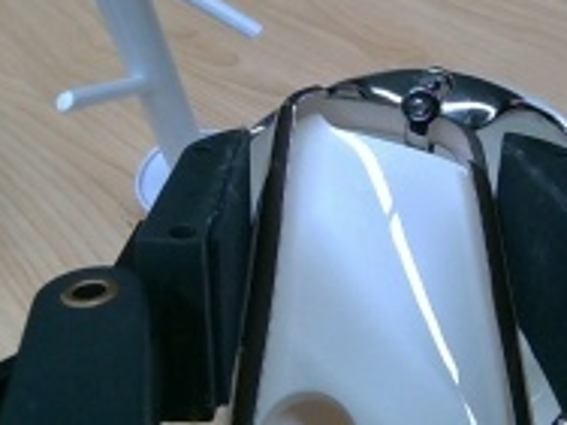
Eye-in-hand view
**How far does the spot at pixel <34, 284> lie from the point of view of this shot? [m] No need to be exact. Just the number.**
0.32

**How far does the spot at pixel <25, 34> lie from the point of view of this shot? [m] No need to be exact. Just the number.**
0.44

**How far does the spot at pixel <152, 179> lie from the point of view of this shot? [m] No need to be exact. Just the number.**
0.32

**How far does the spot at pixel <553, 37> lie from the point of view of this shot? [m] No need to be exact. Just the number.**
0.35

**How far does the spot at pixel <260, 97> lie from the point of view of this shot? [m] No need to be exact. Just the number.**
0.36

